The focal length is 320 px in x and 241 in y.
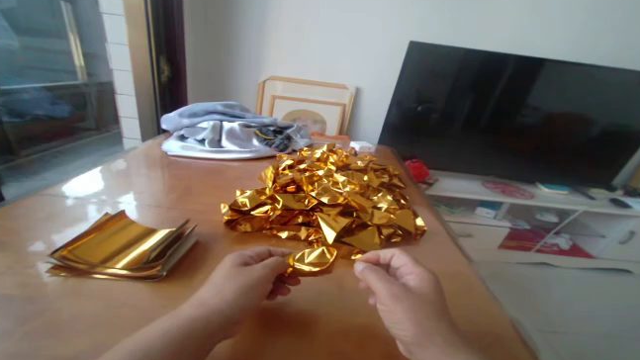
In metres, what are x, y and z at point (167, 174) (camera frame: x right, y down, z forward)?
(-0.755, -0.036, 1.569)

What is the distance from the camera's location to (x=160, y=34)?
1.216 metres

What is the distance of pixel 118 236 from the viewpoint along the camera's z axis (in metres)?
0.446

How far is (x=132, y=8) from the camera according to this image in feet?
3.767

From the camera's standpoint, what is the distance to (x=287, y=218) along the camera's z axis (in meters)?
0.530

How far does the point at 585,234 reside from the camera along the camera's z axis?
177.6cm

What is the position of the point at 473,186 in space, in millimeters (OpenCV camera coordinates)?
(788, 46, 1617)

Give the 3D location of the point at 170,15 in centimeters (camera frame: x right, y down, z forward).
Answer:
(-57.8, -84.4, 120.9)

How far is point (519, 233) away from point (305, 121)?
60.69 inches

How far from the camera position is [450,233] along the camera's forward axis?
656mm

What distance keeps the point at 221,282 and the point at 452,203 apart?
1.574 meters

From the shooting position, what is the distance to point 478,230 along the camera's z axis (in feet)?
5.094

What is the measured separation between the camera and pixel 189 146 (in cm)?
90.7

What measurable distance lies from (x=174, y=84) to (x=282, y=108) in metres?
0.514

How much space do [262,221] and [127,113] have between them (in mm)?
1320

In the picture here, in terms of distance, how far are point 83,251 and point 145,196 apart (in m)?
1.430

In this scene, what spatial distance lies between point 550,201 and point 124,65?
2124 millimetres

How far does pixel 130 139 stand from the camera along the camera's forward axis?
156.5 centimetres
